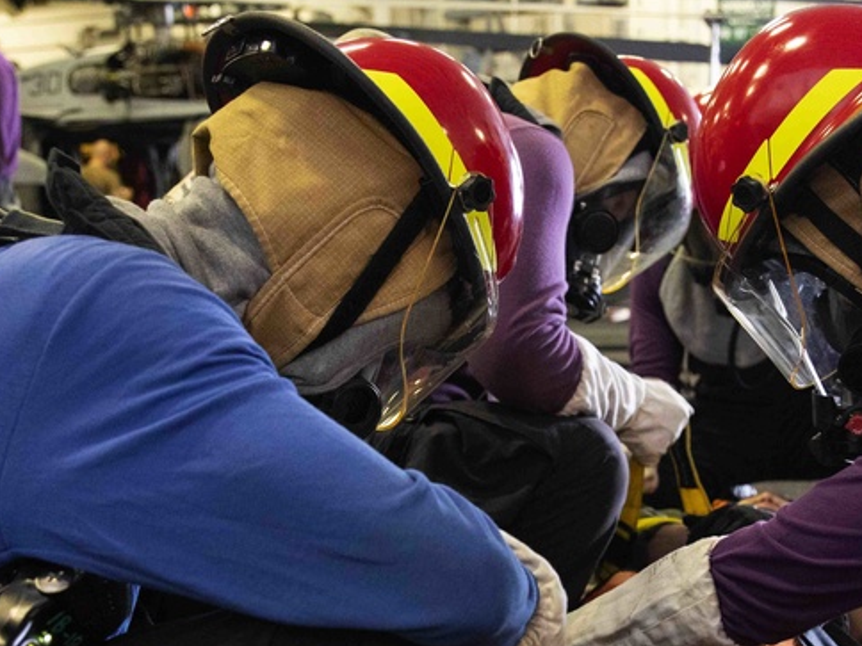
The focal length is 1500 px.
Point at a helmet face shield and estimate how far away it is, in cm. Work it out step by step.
Pixel: (433, 335)
Endpoints: (378, 427), (478, 235)
Span in the image = √((478 − 378)² + (427 − 235)²) = 216 px
Actual span ≈ 19.7 cm
Depth = focal length × actual span / span in the image = 1500 × 19.7 / 216 = 136.8 cm
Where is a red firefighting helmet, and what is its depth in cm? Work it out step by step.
Pixel: (442, 159)
Endpoints: (282, 16), (481, 337)
Span in the image = √((481 − 282)² + (337 − 16)²) = 378 px
Actual span ≈ 33.6 cm
Depth = focal length × actual span / span in the image = 1500 × 33.6 / 378 = 133.3 cm
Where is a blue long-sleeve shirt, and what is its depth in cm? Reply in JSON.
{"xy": [107, 479], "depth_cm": 97.7}
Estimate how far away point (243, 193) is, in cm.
122.6
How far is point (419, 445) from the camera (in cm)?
190.7
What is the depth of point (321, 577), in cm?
101.2
